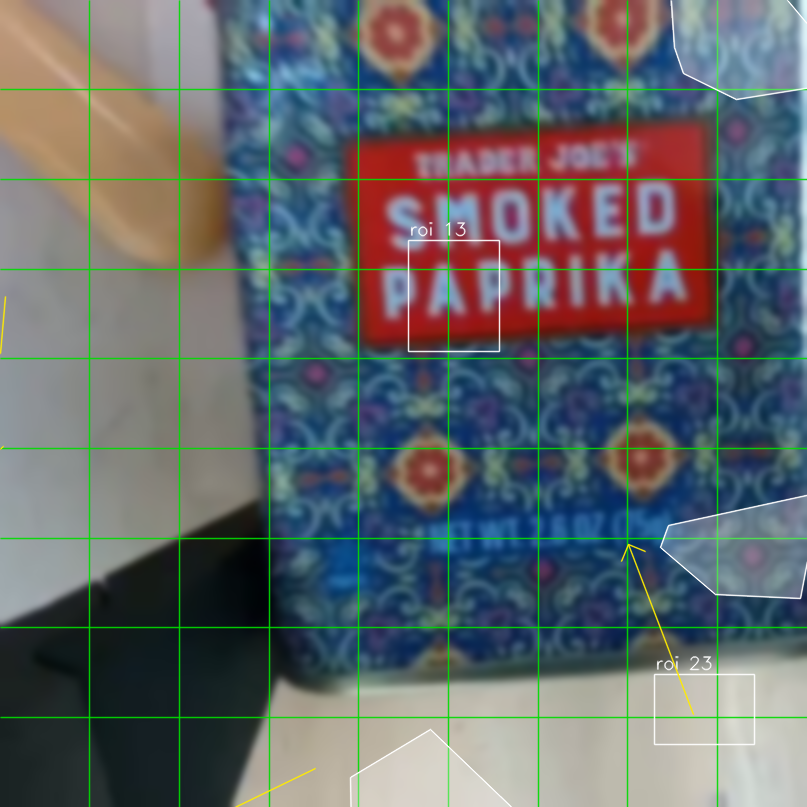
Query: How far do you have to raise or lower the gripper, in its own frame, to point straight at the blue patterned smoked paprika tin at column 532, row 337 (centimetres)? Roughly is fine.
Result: Shift 4cm up to line up.
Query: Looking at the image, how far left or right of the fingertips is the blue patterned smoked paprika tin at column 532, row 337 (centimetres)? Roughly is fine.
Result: Should be 1cm to the left.
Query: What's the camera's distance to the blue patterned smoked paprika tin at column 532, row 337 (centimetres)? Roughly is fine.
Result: 7cm.
